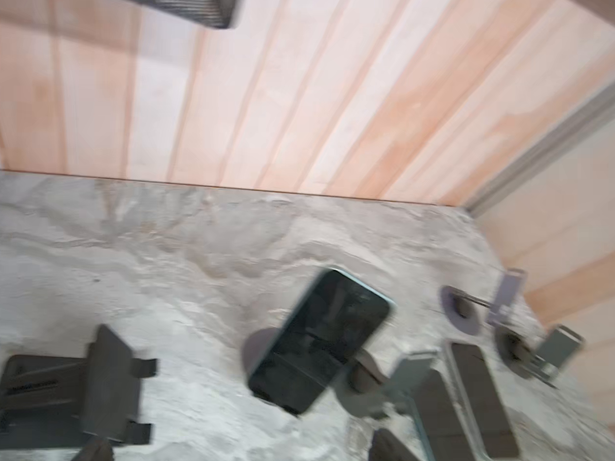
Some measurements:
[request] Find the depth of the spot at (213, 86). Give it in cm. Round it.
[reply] Looks like 40cm.
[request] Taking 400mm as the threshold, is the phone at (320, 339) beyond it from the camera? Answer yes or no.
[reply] No
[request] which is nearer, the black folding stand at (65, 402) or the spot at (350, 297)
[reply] That's the black folding stand at (65, 402).
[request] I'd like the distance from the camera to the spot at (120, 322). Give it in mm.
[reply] Roughly 305mm from the viewpoint.
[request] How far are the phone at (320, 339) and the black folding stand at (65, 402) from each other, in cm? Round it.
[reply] Just about 21cm.
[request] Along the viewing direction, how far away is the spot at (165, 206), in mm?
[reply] It's 416mm away.
